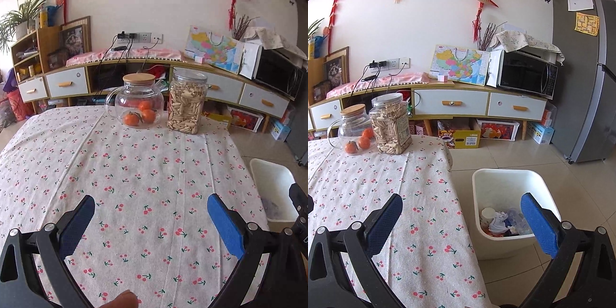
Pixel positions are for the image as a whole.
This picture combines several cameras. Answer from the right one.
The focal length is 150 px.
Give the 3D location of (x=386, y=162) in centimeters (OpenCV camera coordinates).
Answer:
(-19.6, 2.1, 34.2)

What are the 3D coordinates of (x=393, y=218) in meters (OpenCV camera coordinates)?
(-0.048, 0.045, 0.087)

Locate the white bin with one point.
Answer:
(509, 175)

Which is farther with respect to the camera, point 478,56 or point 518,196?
point 478,56

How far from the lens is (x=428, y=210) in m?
0.247

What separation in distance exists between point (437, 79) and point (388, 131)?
2.488ft

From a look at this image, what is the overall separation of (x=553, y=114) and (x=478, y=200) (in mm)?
1065

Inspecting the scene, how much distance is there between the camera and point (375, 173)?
30.6 cm

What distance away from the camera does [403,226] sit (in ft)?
0.690

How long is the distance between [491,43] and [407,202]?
112.0cm

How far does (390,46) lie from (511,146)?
1.247 meters

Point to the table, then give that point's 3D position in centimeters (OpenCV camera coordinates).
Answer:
[343,180], at (-29.3, 6.5, 27.0)

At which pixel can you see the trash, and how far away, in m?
(501, 222), 0.478 m

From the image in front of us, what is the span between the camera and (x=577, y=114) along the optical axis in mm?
811

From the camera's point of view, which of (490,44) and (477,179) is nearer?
(477,179)

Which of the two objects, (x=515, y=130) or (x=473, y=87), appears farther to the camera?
(x=515, y=130)

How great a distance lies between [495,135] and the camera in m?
1.129

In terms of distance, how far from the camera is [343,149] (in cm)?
34.7

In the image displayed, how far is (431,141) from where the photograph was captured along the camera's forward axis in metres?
0.441

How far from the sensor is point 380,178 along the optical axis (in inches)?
11.66
